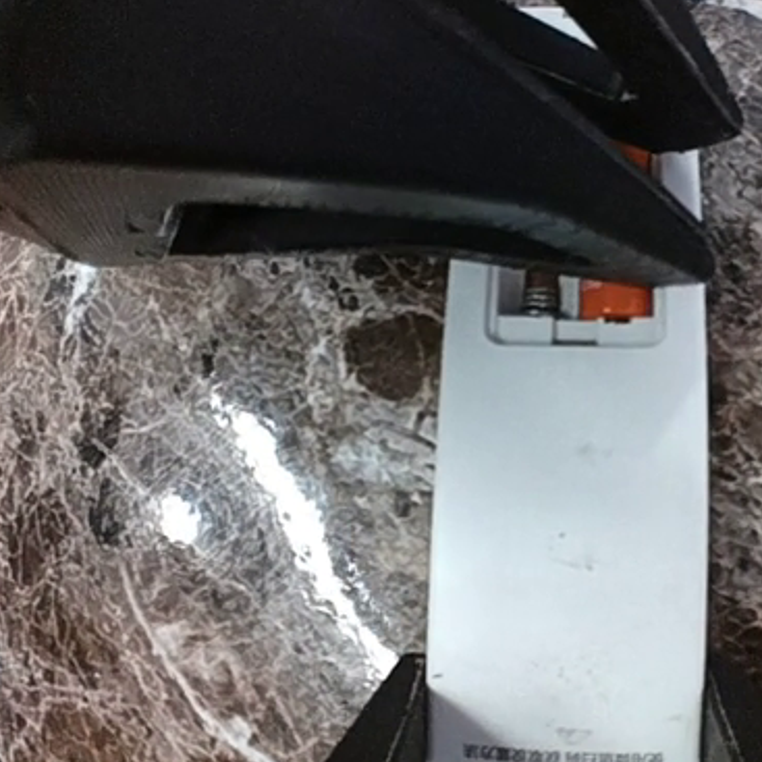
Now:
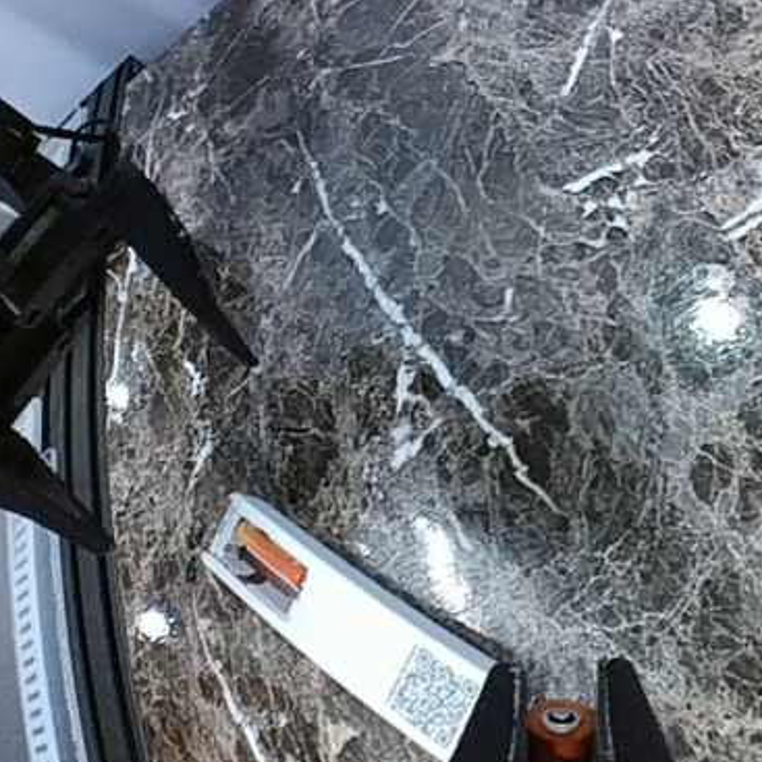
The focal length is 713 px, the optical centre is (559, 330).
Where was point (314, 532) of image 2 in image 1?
hidden
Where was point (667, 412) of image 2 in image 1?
out of view
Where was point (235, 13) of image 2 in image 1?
out of view
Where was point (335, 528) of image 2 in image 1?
hidden
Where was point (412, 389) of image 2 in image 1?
hidden
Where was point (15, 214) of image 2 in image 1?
out of view
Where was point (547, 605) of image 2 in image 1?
out of view
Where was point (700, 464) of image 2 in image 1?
out of view
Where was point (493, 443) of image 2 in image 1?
out of view
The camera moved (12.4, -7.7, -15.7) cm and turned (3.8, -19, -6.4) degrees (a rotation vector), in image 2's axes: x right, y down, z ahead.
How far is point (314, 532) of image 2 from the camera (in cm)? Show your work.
In image 1: hidden, so can't triangulate
Estimated depth ≈ 27.4 cm
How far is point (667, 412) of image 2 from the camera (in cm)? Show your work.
In image 1: out of view, so can't triangulate
Estimated depth ≈ 23.9 cm
